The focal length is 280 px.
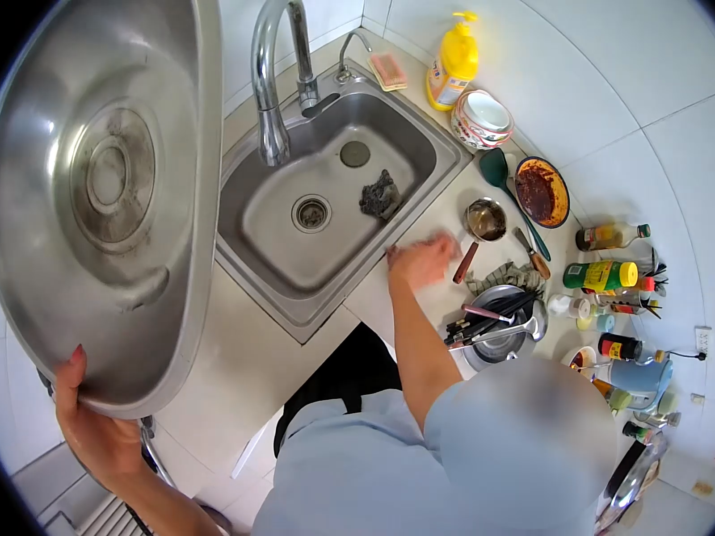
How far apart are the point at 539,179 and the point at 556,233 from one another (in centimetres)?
15.3

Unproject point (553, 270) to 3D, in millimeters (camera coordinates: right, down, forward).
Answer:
(506, 5, 582)

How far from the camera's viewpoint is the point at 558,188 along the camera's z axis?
0.556 meters

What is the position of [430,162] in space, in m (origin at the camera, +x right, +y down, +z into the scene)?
(0.180, -0.267, 0.638)

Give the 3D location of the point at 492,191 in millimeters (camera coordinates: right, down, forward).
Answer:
(320, -185, 583)

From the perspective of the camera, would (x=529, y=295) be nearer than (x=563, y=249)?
Yes

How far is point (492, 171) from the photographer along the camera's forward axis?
21.92 inches

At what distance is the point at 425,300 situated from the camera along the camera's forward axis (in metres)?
0.553

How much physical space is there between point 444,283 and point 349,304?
0.660ft

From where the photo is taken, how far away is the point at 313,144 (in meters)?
0.740

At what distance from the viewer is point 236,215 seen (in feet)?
2.388

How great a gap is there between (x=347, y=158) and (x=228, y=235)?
1.296 ft

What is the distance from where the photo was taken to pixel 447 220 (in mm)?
573

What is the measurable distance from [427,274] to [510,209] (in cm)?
28.2

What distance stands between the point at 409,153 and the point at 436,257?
0.328m

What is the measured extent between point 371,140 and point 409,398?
692 mm

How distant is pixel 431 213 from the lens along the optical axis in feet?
1.888

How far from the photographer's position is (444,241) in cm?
53.5

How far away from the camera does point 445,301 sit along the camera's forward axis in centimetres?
55.8

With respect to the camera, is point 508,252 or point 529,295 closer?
point 529,295
